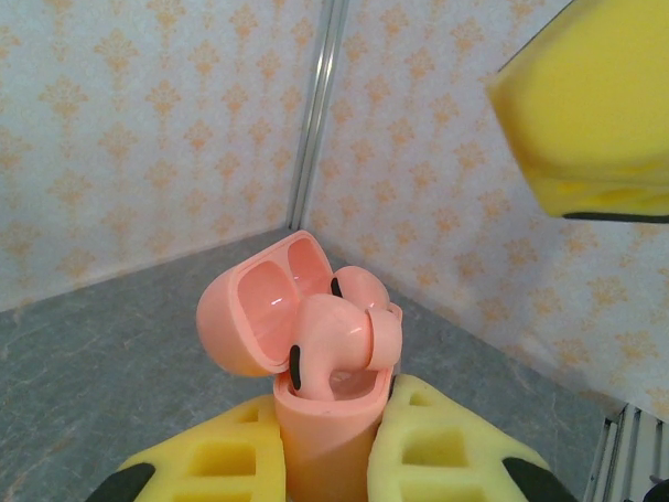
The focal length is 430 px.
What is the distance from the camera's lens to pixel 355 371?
8.1 centimetres

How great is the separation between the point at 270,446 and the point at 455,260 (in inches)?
31.41

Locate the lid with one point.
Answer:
[251,314]

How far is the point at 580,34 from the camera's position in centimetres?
5.7

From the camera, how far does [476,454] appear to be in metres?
0.06

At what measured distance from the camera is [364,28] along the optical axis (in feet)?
2.69

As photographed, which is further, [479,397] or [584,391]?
[584,391]

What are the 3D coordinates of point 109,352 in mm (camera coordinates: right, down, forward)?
(-296, 134, 561)

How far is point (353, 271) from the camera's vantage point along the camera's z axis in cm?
11.1

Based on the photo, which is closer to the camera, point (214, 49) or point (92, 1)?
point (92, 1)

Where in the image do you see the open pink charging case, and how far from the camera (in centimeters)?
[320,436], 7.1 centimeters

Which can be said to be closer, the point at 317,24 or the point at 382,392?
the point at 382,392

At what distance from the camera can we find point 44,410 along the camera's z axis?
467 mm

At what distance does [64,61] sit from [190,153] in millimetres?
237

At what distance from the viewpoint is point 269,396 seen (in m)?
0.09

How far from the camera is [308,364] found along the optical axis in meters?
0.08

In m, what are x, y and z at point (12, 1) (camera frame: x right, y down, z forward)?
(-0.358, -0.277, 0.468)

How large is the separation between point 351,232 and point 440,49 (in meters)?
0.40
